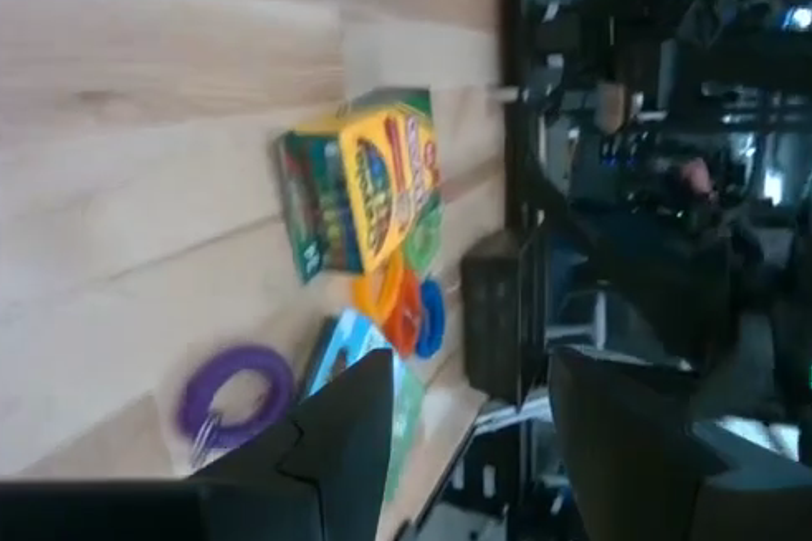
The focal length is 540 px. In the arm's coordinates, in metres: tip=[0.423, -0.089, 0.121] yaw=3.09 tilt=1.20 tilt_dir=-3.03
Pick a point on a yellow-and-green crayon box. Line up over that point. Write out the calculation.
Yellow-and-green crayon box: pixel (361, 171)
Where the gripper would land: (63, 310)
Offset right in the image: about 0.123 m
Offset up in the image: about 0.038 m
Image right, in the arm's axes = (cos(yaw), sin(yaw)) = (cos(3.09), sin(3.09)) = (-0.999, 0.052)
Image up, in the arm's axes = (-sin(yaw), cos(yaw)) = (-0.052, -0.999)
Move = offset right * image right + offset up * image up = 0.123 * (-0.999, 0.052) + 0.038 * (-0.052, -0.999) = (-0.125, -0.032) m
Goal = tip + move = (0.423, -0.089) + (-0.125, -0.032) = (0.298, -0.121) m
Length of the move = sqrt((-0.125)^2 + (-0.032)^2) = 0.129 m
Already lined up (within 0.02 m)? 0.129 >= 0.02, so no
